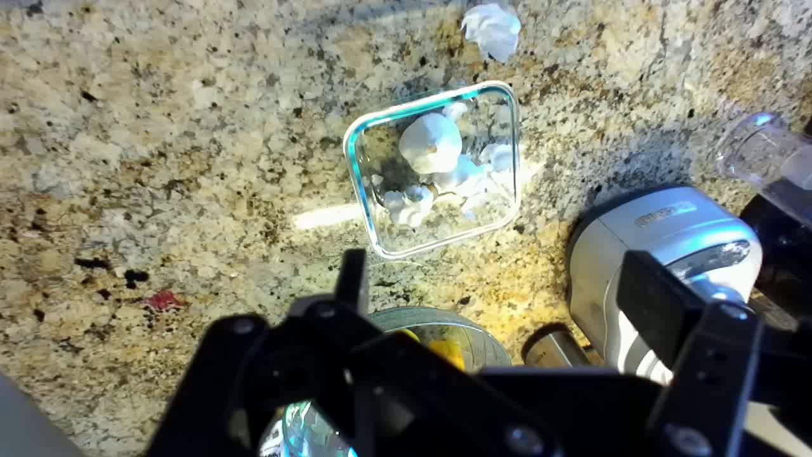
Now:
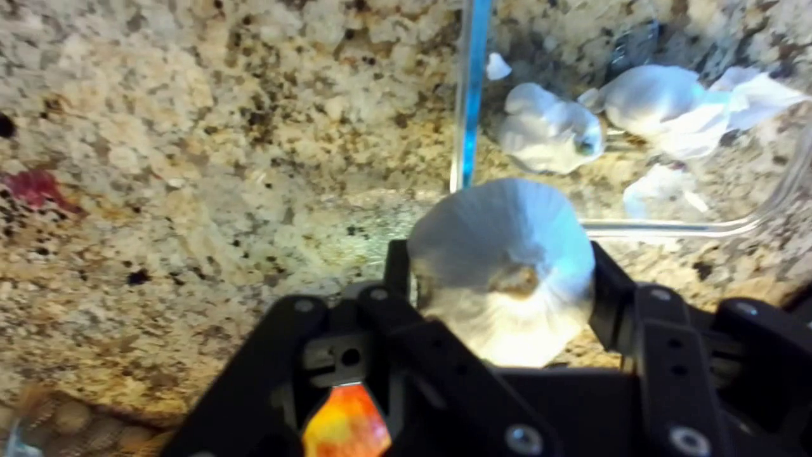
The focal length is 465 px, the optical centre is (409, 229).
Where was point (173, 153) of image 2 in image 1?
[230, 261]
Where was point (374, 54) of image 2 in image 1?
[318, 189]
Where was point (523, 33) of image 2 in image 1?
[385, 160]
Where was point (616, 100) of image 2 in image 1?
[435, 178]
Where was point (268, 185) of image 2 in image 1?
[281, 261]
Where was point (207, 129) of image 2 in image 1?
[245, 246]
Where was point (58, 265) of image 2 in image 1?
[179, 334]
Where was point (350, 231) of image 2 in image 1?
[330, 268]
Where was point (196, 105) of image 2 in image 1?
[237, 236]
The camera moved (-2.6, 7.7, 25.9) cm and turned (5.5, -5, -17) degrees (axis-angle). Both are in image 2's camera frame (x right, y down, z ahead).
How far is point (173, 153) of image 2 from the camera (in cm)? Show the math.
Match in image 1: (230, 261)
Lens distortion: small
With the camera's turn undone = (230, 261) rotated by (-5.5, 5, 17) degrees = (266, 257)
Shift in y = 257 - 153 = 104 px
Pixels from centre = 257 - 229 = 28 px
Depth = (focal length * move down - pixels from centre * move ahead) / shift = (465 * 7.7 - 28 * 25.9) / 104 = (3580.5 - 725.2) / 104 = 2855.3 / 104 = 27.5 cm
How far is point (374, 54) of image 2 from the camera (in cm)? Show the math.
Match in image 1: (318, 189)
Lens distortion: small
With the camera's turn undone = (318, 189) rotated by (-5.5, 5, 17) degrees = (368, 215)
Shift in y = 215 - 54 = 161 px
Pixels from centre = 215 - 229 = -14 px
Depth = (focal length * move down - pixels from centre * move ahead) / shift = (465 * 7.7 - (-14) * 25.9) / 161 = (3580.5 - (-362.6)) / 161 = 3943.1 / 161 = 24.5 cm
